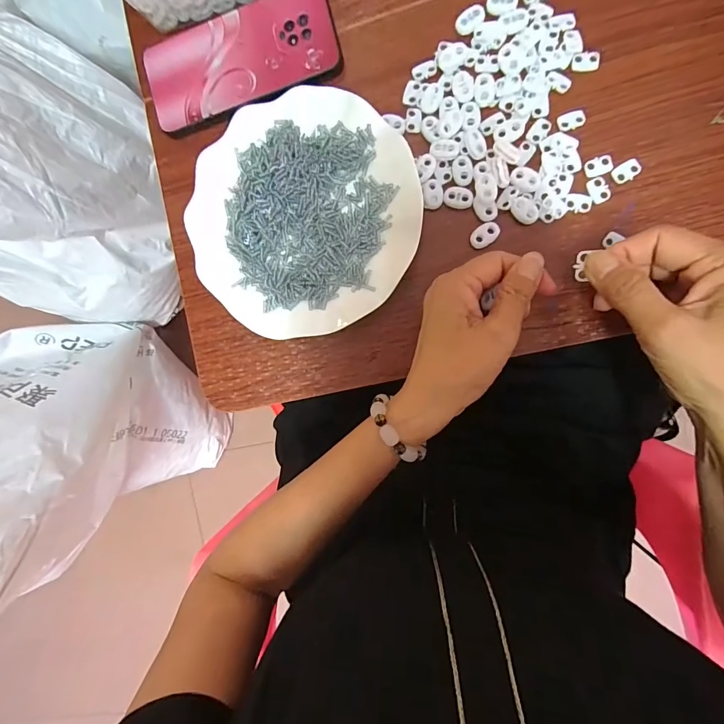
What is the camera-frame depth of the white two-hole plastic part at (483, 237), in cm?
30.7
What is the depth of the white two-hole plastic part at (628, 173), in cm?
28.9
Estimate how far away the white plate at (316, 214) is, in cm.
31.6
